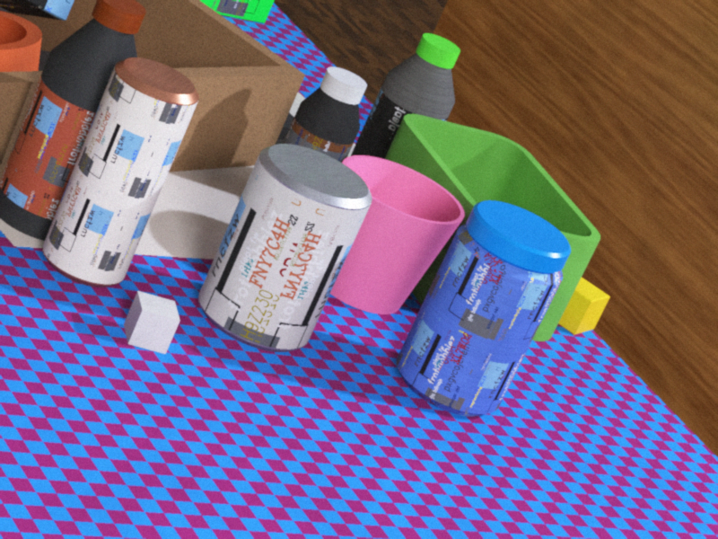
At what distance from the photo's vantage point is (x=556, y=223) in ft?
5.564

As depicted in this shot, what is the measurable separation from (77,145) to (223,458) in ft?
0.788

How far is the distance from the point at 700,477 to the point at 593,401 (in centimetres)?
9.1

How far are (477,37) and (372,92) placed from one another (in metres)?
2.822

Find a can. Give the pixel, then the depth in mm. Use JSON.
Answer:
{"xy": [284, 248], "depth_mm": 1441}

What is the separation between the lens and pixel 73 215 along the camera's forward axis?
1436 millimetres

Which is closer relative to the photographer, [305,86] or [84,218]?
[84,218]

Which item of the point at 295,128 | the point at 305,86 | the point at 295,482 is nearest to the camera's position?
the point at 295,482

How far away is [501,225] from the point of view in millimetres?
1471

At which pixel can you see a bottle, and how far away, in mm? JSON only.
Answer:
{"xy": [64, 115], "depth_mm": 1451}

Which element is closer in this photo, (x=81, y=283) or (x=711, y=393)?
(x=81, y=283)

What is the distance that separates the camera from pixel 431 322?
4.892 ft

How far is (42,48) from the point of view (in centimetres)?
176.6

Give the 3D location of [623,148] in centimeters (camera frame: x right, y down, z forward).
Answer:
(23.0, -10.5, 209.4)

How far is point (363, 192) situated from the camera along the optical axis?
1.459 meters

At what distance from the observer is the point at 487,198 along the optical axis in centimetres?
177.2

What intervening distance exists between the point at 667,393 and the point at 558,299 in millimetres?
393

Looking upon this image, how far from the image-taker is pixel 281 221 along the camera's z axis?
1436 millimetres

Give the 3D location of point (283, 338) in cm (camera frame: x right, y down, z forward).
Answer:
(-4.6, 4.2, 146.9)
